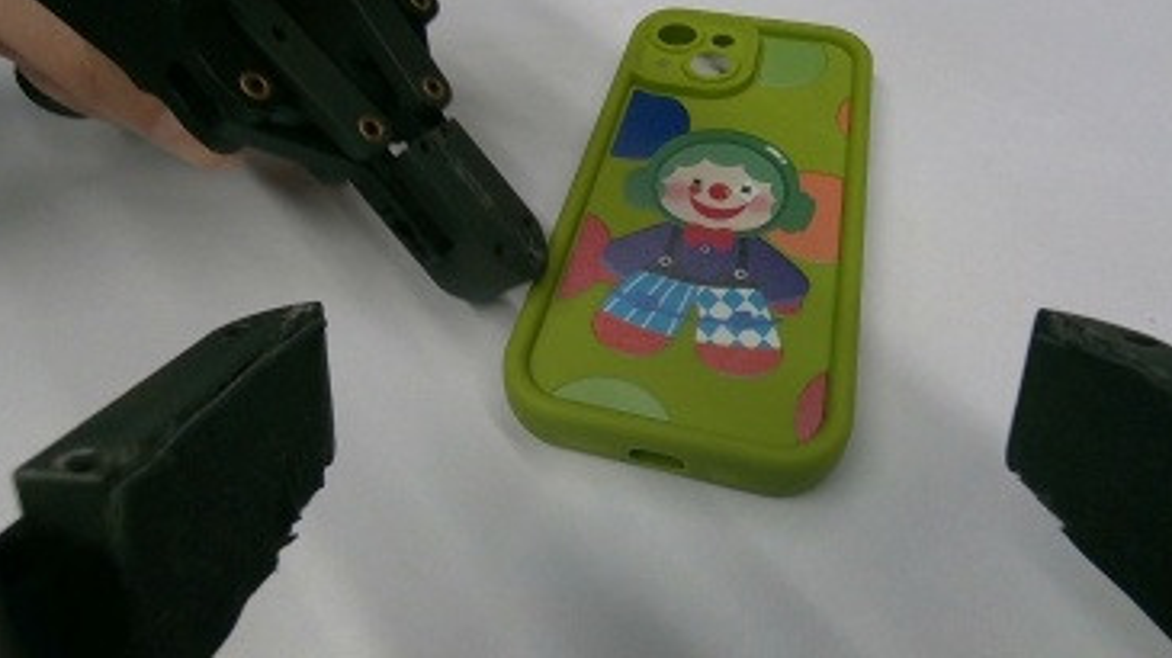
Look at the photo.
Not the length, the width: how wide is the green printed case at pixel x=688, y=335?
7.3cm

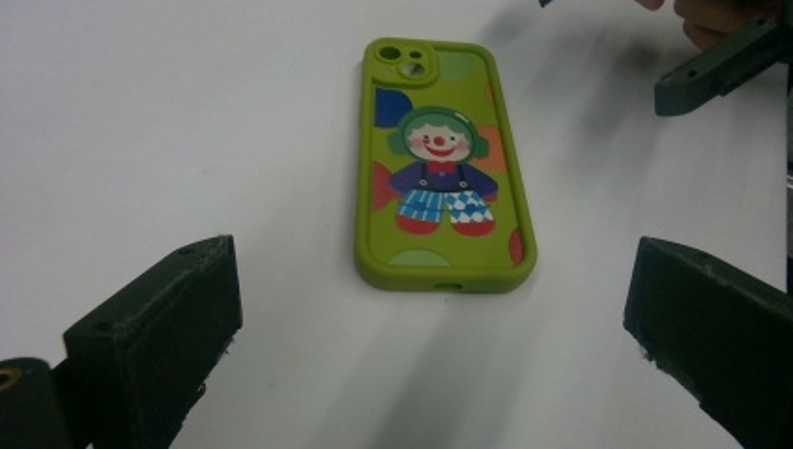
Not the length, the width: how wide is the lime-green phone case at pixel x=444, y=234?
7.3cm

